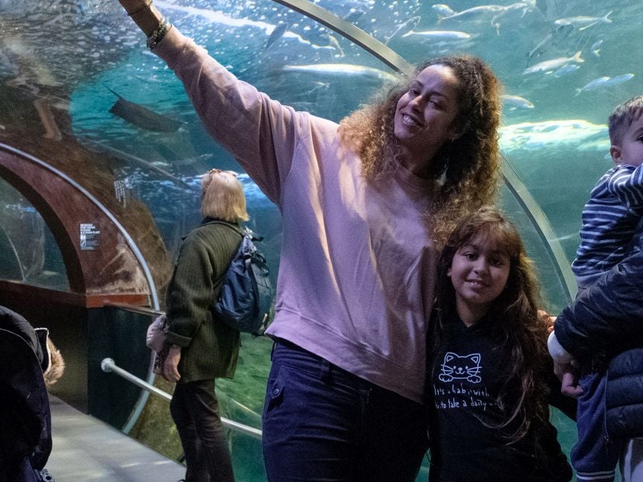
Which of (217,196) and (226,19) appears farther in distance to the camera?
(226,19)

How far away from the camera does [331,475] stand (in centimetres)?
177

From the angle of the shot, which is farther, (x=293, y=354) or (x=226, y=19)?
(x=226, y=19)

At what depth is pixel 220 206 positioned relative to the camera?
4467mm

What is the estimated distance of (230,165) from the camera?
31.5 feet

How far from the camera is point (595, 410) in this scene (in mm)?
1592

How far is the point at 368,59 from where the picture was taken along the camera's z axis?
689cm

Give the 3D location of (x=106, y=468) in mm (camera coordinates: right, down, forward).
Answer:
(-1389, 1490, 5814)

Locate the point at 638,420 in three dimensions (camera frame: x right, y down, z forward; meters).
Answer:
(0.54, 0.31, 1.41)

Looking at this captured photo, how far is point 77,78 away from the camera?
7512 millimetres

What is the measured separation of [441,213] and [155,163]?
307 inches

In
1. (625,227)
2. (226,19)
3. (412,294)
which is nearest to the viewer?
(625,227)

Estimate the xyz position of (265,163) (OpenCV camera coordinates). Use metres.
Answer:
(-0.12, -0.17, 1.90)

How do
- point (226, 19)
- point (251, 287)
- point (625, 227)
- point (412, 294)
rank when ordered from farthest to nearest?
point (226, 19), point (251, 287), point (412, 294), point (625, 227)

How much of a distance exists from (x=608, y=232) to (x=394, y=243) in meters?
0.48

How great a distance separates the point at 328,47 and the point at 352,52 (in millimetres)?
238

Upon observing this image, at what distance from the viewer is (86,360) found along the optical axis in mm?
9469

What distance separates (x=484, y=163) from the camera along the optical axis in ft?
6.53

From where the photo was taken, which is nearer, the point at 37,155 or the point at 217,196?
the point at 217,196

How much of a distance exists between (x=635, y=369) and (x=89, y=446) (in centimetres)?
577

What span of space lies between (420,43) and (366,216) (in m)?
5.60

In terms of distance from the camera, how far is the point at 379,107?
1.98 meters

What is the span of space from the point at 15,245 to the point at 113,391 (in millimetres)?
8199
